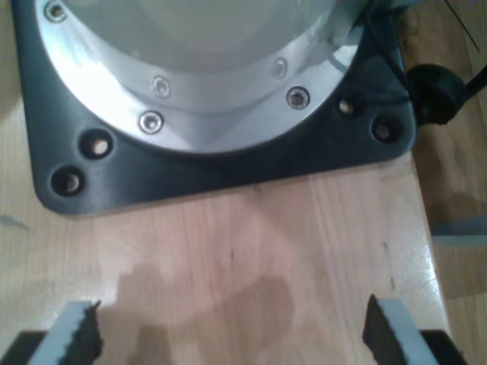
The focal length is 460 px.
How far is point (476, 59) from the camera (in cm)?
102.5
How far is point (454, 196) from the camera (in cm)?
101.5
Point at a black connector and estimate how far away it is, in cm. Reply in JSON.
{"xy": [437, 91], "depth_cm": 18.5}
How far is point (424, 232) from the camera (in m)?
0.19
